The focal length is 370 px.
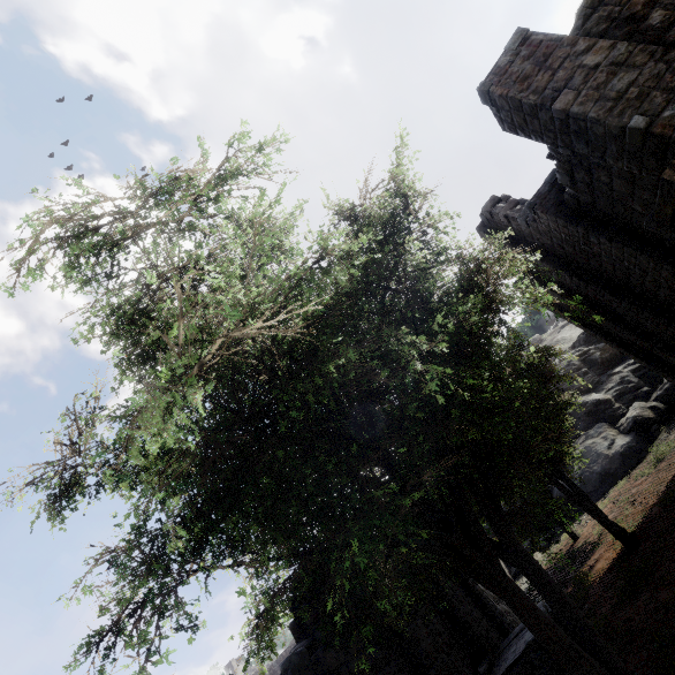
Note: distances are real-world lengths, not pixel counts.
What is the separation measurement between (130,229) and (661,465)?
26340 millimetres

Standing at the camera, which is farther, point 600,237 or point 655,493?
point 655,493

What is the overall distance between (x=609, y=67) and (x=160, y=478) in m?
9.18

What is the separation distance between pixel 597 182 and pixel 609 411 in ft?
90.3

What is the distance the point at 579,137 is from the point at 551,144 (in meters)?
0.87

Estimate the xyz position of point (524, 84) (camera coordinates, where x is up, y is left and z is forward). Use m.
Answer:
(4.88, -3.61, 7.02)

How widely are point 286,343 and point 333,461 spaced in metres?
1.72

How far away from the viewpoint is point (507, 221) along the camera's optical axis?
49.3 feet

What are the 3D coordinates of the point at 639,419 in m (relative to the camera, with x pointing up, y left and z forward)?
(-5.83, -21.45, 25.44)

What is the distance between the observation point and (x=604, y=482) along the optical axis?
25507mm

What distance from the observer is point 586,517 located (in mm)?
23503

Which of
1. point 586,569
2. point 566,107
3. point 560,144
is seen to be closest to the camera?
point 566,107

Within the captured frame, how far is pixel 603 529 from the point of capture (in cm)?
1890

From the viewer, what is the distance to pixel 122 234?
425 cm

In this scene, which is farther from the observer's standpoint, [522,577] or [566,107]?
[522,577]

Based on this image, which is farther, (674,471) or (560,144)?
(674,471)

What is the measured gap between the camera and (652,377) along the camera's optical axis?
2977cm

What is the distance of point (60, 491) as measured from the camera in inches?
331

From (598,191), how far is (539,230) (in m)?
5.08

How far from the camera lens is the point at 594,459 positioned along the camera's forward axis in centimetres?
2673

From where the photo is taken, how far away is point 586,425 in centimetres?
3015

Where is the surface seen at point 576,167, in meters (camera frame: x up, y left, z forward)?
(4.03, -5.67, 8.59)

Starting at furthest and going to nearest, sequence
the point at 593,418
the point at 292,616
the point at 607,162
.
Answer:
the point at 593,418, the point at 607,162, the point at 292,616
